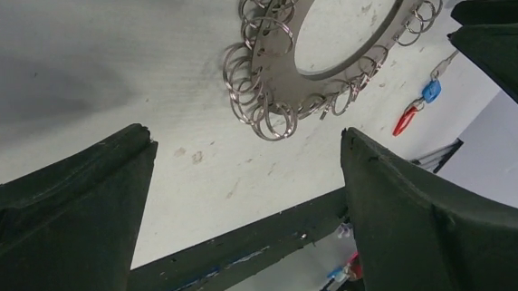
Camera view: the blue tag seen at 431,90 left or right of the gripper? right
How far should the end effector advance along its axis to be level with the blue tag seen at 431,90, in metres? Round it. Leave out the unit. 0.18
